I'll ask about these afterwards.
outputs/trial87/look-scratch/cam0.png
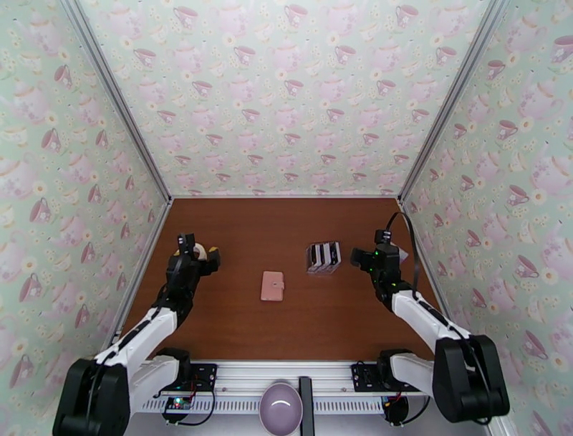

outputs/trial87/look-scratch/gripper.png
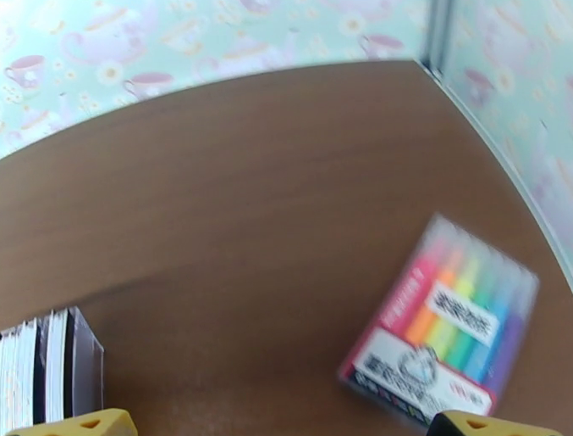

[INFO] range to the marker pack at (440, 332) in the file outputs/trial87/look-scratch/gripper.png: 0.187 m.
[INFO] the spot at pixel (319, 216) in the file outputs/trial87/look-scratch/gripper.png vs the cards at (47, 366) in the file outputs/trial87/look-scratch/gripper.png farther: The spot at pixel (319, 216) in the file outputs/trial87/look-scratch/gripper.png.
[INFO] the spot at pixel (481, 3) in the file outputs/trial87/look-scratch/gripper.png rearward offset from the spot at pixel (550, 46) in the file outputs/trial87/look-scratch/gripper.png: 0.077 m.
